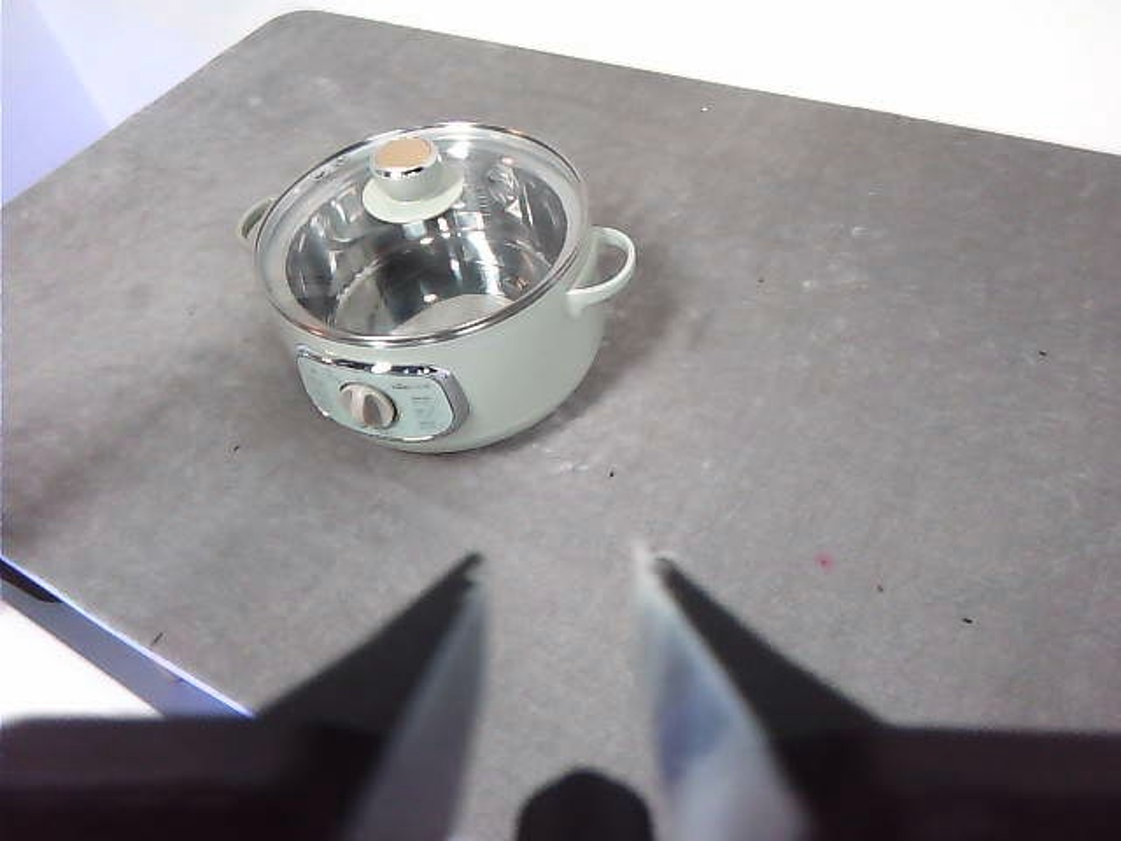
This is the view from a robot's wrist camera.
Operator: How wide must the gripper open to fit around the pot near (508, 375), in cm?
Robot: 21.9 cm
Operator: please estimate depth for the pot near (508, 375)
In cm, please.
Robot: 52.7 cm
